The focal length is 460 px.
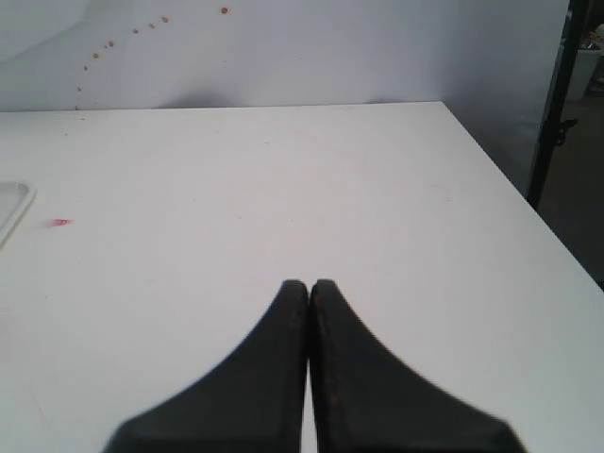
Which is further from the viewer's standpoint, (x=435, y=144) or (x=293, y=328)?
(x=435, y=144)

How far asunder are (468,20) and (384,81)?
149 mm

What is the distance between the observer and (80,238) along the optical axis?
1.490ft

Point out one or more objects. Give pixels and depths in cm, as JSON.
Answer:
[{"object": "fleck", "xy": [60, 223], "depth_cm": 47.5}]

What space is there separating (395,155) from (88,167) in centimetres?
38.8

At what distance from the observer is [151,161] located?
1.944 ft

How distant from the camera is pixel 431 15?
2.309ft

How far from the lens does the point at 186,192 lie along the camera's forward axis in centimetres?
52.9

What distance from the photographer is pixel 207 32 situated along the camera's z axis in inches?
28.04

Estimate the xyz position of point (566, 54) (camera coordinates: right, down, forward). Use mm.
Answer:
(415, -239, 734)

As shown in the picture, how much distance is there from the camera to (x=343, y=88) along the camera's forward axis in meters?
0.764

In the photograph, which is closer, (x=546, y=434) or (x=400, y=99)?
(x=546, y=434)

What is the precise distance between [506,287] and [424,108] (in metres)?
0.422

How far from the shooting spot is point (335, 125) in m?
0.693

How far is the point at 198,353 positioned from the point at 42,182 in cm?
33.1

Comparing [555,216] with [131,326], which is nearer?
[131,326]

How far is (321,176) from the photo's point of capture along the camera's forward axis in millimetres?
560

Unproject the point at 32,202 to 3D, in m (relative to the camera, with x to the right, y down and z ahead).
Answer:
(-0.290, -0.005, 0.508)
